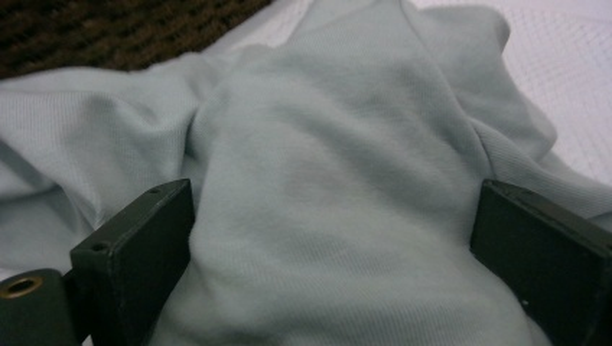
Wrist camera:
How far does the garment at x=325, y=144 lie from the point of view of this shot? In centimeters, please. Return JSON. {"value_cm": 8.1}
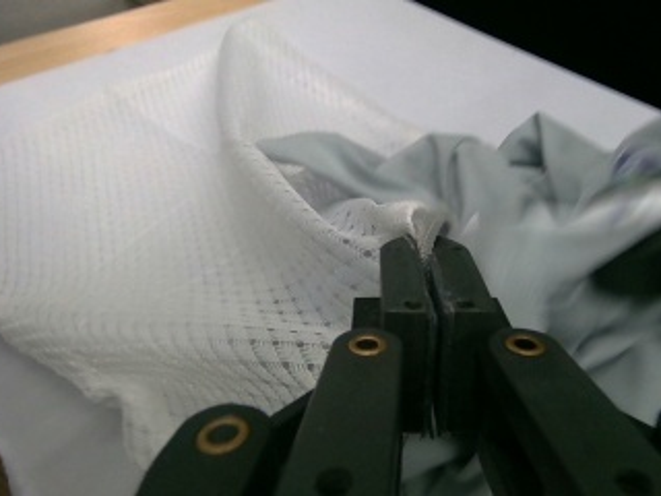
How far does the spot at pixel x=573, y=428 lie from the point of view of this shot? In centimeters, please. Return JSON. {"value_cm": 5.0}
